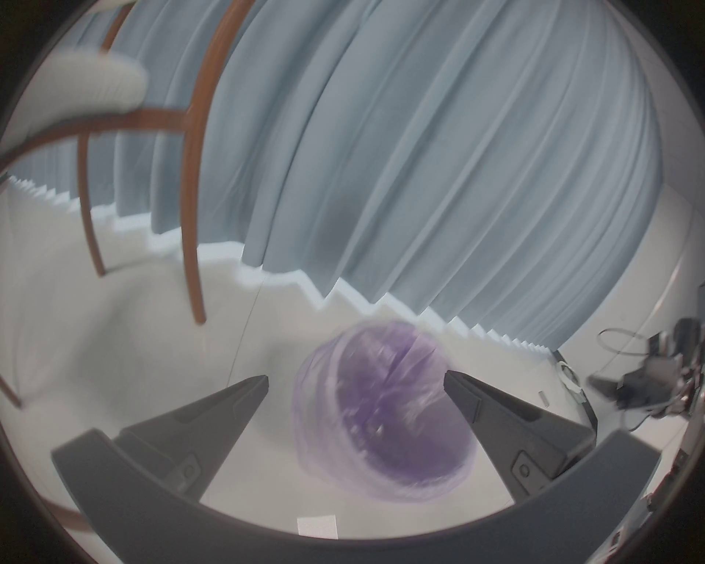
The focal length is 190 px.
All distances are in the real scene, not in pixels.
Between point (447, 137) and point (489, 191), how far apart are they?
220mm

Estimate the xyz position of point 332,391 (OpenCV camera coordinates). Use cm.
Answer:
(-1.9, 10.2, 16.5)

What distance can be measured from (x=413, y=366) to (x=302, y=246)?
1.451ft

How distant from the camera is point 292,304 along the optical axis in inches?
21.29

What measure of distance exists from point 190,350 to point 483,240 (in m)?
0.942

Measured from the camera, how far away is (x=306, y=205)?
0.460 metres

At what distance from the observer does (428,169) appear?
452mm

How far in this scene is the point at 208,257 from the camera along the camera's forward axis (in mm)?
498

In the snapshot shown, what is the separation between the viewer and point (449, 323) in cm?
88.9

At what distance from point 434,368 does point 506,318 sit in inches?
39.08

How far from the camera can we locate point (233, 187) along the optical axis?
1.401 ft

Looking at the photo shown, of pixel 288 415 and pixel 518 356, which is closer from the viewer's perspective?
pixel 288 415

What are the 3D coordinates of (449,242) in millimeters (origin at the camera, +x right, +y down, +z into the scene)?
(328, -139, 597)

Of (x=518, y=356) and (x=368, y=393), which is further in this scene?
(x=518, y=356)

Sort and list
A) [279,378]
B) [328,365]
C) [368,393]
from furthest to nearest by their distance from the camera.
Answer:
[279,378] → [368,393] → [328,365]

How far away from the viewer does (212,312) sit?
393 mm

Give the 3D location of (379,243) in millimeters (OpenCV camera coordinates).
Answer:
(83, -124, 590)

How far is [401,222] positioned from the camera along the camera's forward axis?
53.7 centimetres

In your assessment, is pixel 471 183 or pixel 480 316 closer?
pixel 471 183

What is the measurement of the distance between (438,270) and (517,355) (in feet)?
3.481

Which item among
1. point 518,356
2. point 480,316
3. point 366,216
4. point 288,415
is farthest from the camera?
point 518,356

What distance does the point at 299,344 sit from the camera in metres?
0.457

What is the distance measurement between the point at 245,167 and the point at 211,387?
51.8 cm
